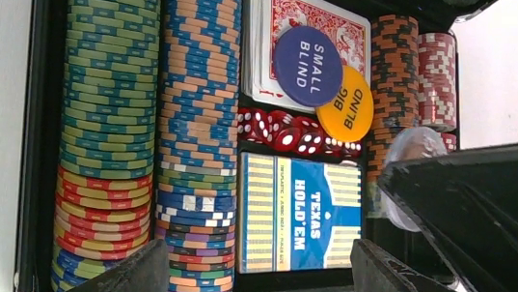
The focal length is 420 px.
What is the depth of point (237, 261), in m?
0.22
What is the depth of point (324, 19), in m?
0.26
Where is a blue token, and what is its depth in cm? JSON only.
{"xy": [306, 55], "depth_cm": 24.4}
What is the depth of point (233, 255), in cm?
20.5
